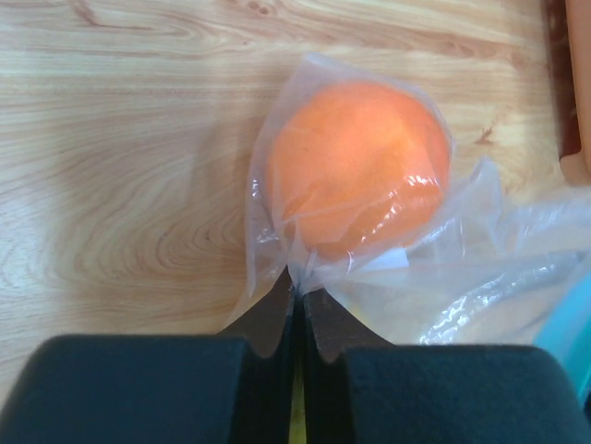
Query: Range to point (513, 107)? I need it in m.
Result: Roughly 0.287m from the viewpoint.
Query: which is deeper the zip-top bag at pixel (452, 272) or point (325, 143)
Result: The zip-top bag at pixel (452, 272), I'd say.
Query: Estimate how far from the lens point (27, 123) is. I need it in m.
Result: Point (27, 123) sits about 0.125m away.
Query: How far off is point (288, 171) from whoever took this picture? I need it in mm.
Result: About 180mm.
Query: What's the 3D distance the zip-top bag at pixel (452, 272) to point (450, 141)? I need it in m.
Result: They're about 0.099m apart.
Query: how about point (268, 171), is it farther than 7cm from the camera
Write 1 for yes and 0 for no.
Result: 1
